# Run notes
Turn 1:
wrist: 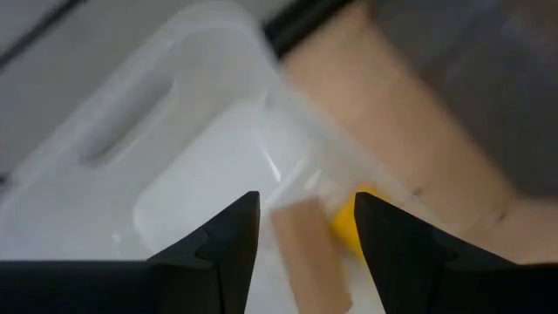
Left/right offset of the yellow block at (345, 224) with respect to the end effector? 2.4 centimeters to the right
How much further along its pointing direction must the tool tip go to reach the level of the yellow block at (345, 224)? 3.4 centimeters
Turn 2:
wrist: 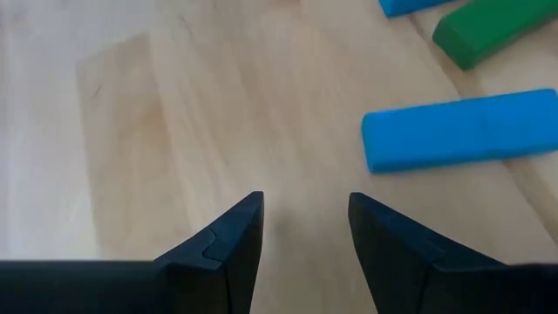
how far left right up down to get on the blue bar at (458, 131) 6.2 centimeters to the right, 2.7 centimeters up
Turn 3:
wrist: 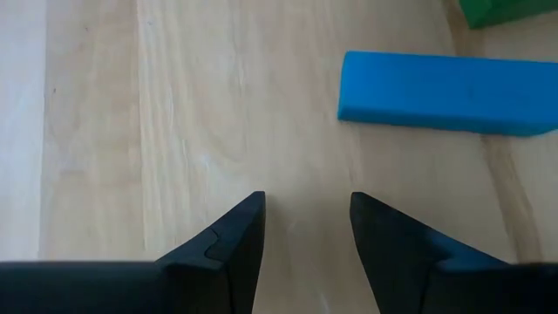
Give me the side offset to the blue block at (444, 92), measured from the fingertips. 4.9 centimeters to the right
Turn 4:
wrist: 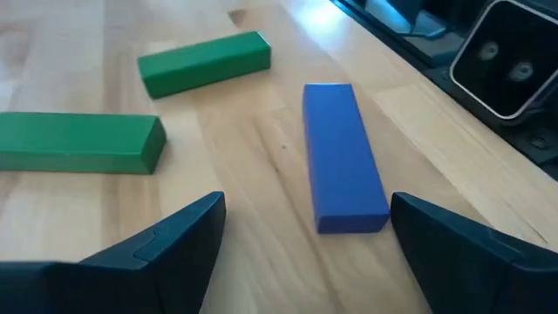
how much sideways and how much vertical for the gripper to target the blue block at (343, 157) 1.5 centimeters to the right, 1.7 centimeters up
